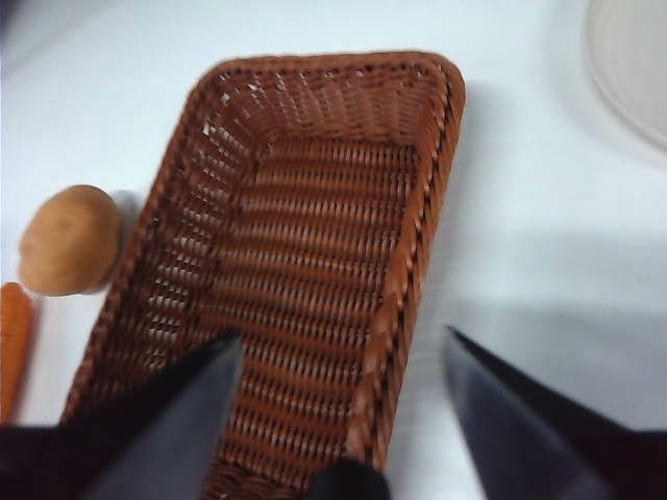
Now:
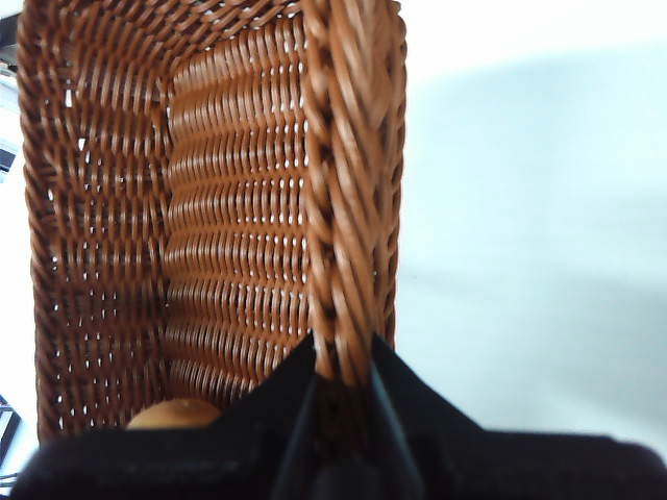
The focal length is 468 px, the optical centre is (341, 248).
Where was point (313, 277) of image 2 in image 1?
moved
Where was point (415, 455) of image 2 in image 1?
on the gripper
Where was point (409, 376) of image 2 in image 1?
on the gripper
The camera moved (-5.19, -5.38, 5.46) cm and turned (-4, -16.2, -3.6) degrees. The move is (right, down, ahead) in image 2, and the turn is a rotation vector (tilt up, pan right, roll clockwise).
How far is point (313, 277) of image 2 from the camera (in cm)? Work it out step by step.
Same point in image 1: it moved, so can't triangulate
Estimated depth ≈ 10.9 cm
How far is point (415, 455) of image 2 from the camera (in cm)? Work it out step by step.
Same point in image 1: it moves with the camera, so can't triangulate
Estimated depth ≈ 7.4 cm
